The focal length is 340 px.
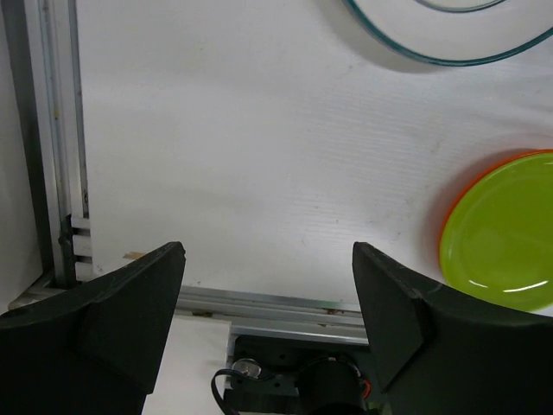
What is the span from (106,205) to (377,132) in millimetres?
234

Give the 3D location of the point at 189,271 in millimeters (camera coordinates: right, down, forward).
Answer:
(-83, 55, 314)

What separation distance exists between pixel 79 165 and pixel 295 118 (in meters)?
0.18

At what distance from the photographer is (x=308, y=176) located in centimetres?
28.1

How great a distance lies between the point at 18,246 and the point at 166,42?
0.24m

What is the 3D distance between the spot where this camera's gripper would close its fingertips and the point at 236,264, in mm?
169

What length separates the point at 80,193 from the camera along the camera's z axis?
0.961ft

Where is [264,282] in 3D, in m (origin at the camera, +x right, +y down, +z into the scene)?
(-0.013, 0.066, 0.319)

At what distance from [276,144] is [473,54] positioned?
15.3 cm

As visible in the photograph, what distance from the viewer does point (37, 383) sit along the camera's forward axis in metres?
0.06

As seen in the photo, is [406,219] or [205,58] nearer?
[205,58]

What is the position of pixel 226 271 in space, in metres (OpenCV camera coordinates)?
(-0.048, 0.054, 0.314)

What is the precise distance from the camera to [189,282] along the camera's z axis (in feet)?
1.04

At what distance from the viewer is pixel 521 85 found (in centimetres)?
25.7

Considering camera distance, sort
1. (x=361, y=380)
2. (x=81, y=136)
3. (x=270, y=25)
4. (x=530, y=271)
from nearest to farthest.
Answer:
1. (x=270, y=25)
2. (x=81, y=136)
3. (x=530, y=271)
4. (x=361, y=380)

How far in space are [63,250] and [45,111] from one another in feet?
0.42

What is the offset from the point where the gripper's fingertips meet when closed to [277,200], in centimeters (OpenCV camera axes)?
(0.5, -2.7, 13.9)

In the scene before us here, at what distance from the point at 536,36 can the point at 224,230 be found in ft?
0.88

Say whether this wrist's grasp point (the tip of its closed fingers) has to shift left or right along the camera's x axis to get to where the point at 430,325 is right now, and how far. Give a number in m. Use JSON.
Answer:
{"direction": "right", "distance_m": 0.039}

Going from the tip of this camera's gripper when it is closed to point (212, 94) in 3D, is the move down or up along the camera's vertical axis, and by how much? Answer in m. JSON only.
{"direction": "up", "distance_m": 0.105}

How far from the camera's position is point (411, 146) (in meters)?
0.27

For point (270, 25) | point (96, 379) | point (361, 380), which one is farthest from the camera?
point (361, 380)

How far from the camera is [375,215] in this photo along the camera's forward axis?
0.970 ft

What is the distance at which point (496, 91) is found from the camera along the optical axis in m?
0.26

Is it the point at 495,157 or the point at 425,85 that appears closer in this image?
the point at 425,85

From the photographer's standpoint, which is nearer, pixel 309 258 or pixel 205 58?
pixel 205 58

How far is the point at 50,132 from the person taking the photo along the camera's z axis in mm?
285
